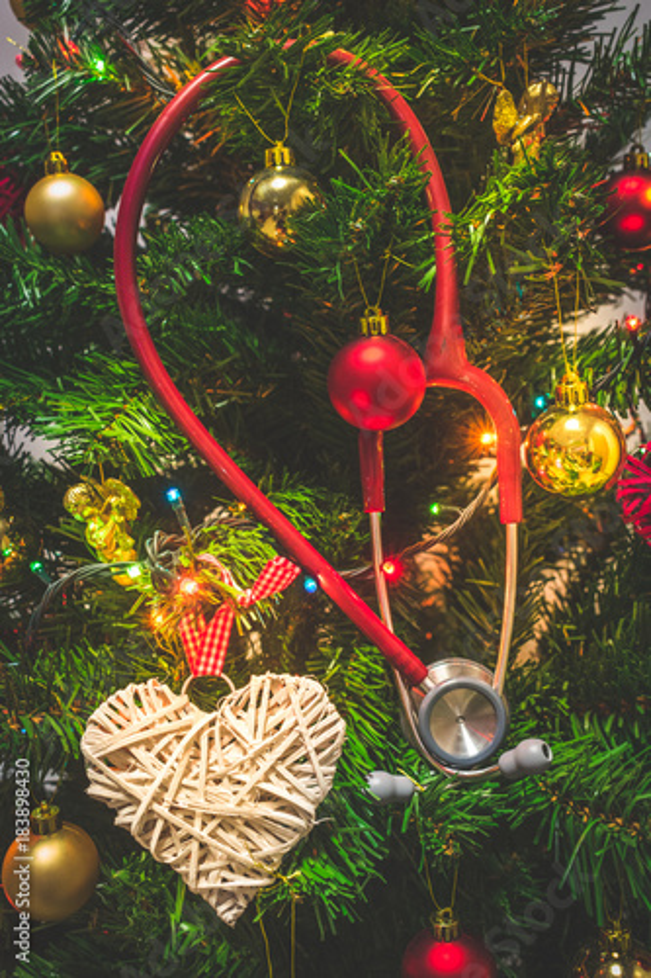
Operator: How much jaw opening does the shiny gold ornament @ (575,443) require?
Robot: 4.8 cm
Operator: What's the actual width across the red bauble @ (376,382)?
Robot: 4.3 cm
Operator: What is the distance between the camera and the red bauble @ (376,382)?
Robot: 59.3 cm
Operator: I need the actual distance from the shiny gold ornament @ (575,443) to the woven rattan heart @ (216,777), not the on-screen one.
Robot: 22.9 cm
Operator: Let's figure out how wide the woven rattan heart @ (216,777) is.
Robot: 10.5 cm
Operator: open gripper how much for the stethoscope chest piece?
Robot: 4.9 cm
